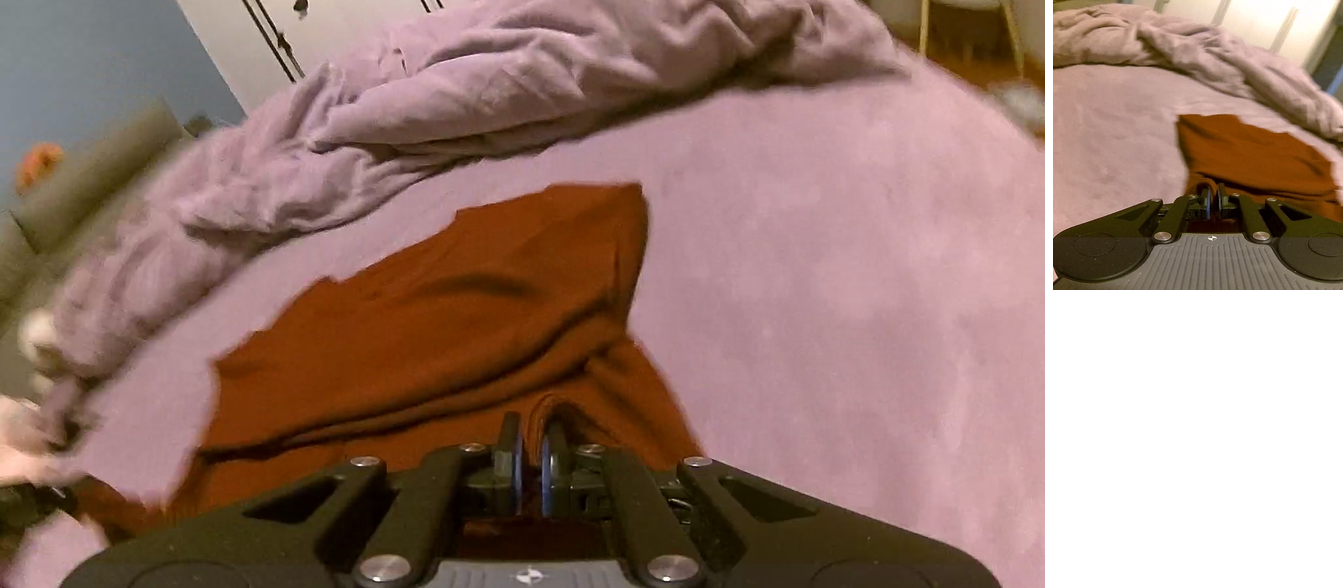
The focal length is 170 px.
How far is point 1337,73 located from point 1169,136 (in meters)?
3.803

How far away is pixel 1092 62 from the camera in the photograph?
1.613ft

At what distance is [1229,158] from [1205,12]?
210.2cm

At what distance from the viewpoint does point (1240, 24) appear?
1628 millimetres

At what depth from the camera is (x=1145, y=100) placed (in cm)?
41.3

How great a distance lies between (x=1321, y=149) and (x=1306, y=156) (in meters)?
0.167

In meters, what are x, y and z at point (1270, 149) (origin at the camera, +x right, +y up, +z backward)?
(0.182, -0.011, -0.390)

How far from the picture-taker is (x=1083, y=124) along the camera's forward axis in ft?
0.964

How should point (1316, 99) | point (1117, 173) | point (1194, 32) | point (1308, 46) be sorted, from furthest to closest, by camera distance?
point (1308, 46) → point (1194, 32) → point (1316, 99) → point (1117, 173)

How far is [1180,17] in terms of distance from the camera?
2.438 ft

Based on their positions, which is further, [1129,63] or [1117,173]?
[1129,63]

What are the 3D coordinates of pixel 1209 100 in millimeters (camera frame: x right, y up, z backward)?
(36, 141, -508)

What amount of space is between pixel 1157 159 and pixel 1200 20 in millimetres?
2115

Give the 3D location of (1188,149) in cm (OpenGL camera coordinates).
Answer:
(-1.7, -0.8, -31.7)

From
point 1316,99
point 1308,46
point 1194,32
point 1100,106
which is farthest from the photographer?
point 1308,46

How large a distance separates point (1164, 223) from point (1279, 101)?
62.7 centimetres

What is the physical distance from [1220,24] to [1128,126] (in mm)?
2038

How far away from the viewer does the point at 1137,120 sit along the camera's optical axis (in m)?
0.350

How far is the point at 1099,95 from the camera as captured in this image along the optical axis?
0.377 m

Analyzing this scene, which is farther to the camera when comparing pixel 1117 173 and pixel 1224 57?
pixel 1224 57

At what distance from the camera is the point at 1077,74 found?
1.369ft

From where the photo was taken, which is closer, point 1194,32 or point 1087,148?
point 1087,148

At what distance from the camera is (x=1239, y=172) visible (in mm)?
295
